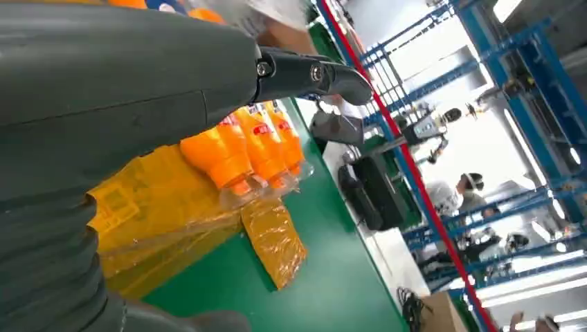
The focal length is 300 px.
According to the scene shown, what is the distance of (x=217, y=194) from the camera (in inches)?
14.92

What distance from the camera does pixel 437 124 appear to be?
3.317 meters

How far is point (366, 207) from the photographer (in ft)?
2.739

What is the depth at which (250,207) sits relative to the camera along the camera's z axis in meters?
0.427

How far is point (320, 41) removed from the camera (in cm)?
245.3

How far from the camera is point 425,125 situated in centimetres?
334.5

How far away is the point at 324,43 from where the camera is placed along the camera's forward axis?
2.448 metres

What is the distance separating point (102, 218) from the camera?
24.3 centimetres
